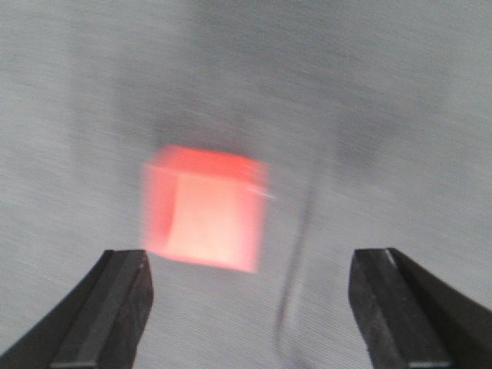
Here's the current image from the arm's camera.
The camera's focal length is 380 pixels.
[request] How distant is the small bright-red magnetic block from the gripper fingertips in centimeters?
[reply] roughly 4 centimetres
